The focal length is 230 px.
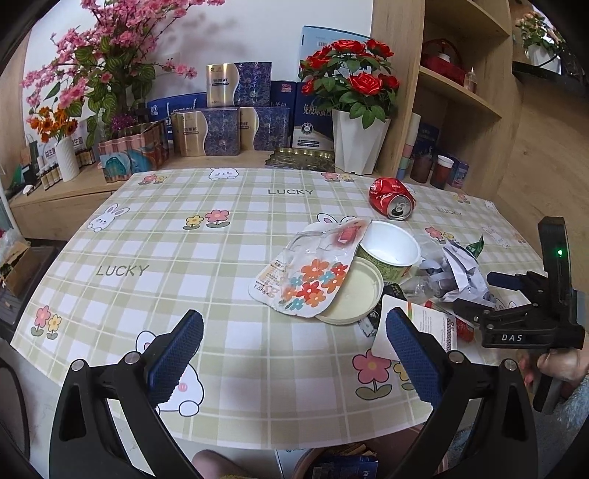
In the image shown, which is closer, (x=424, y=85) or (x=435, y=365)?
(x=435, y=365)

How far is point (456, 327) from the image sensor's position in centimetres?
21.1

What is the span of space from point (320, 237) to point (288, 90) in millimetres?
644

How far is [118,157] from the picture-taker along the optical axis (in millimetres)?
500

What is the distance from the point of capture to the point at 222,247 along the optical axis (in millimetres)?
306

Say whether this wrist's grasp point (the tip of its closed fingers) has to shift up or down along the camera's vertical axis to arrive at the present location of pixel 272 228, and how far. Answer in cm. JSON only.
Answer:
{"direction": "up", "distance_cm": 5.9}

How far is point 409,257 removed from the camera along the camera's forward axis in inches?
10.28

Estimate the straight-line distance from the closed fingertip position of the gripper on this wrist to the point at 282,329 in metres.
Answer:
0.102

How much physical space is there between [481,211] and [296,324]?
695mm

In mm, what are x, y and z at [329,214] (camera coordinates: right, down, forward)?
(65, -55, 398)

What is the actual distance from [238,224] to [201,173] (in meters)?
0.248

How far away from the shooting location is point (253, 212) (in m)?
0.379

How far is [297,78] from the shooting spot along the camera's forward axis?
0.705 m

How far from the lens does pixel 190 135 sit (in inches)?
25.54

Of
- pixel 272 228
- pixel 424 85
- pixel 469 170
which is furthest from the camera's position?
pixel 469 170

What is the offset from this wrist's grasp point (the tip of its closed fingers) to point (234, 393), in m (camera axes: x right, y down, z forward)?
(-0.050, 0.094, 0.030)

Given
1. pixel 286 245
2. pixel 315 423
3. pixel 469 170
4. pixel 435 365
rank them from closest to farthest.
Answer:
1. pixel 435 365
2. pixel 315 423
3. pixel 286 245
4. pixel 469 170

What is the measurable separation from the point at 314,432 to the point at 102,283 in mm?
306

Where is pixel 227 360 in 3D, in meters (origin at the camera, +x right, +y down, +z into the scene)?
(-0.061, 0.107, 0.185)

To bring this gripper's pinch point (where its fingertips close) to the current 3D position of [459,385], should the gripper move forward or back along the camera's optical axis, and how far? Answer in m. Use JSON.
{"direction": "back", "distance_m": 0.083}

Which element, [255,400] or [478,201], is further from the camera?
[478,201]

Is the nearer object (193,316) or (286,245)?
(193,316)

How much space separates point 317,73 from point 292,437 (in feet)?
2.378

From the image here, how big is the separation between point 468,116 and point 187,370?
3.695 ft

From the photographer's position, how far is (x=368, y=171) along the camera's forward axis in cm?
64.3

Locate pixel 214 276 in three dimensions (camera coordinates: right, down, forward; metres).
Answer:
(-0.096, 0.038, 0.264)

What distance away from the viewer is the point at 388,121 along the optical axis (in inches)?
20.99
